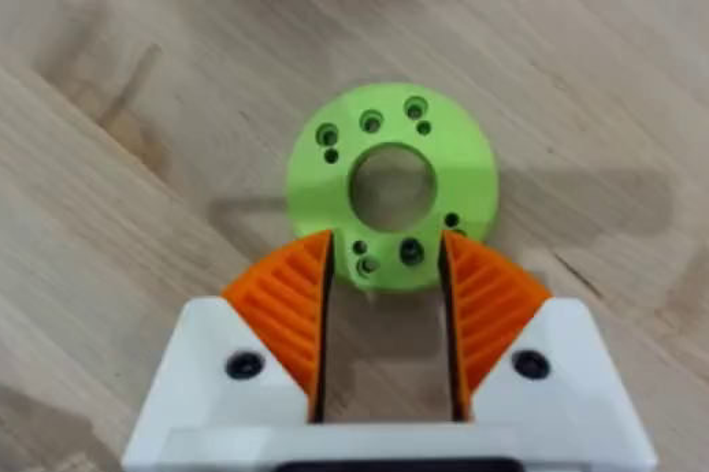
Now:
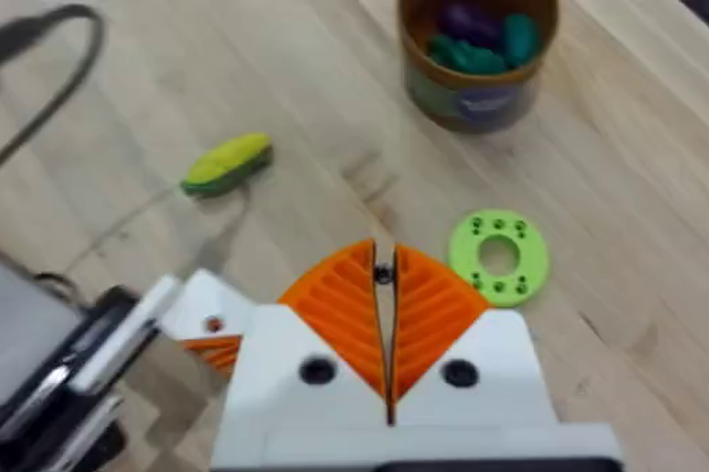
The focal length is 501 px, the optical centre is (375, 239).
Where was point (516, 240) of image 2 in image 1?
[418, 143]
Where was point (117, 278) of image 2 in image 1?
out of view
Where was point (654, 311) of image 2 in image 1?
[704, 224]
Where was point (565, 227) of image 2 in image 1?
[515, 89]
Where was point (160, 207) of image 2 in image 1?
out of view
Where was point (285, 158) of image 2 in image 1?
out of view
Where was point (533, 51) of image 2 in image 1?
out of view
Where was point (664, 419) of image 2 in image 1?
out of view
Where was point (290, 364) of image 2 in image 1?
on the gripper
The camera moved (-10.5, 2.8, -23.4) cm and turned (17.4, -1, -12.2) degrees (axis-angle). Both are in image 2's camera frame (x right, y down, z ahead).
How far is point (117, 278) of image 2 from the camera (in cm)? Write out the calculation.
Match in image 1: out of view, so can't triangulate
Depth: about 46.0 cm
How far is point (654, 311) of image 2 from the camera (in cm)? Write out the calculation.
Match in image 1: (704, 224)
Lens distortion: small
Corrected for the turn = (704, 224) rotated by (-17.4, 1, 12.2) degrees = (716, 457)
Disparity in y = 457 - 311 = 146 px
Pixels from centre = 457 - 239 = 218 px
Depth = (focal length * move down - pixels from centre * move ahead) / disparity = (501 * 2.8 - 218 * (-23.4)) / 146 = (1402.8 - (-5101.2)) / 146 = 6504 / 146 = 44.5 cm
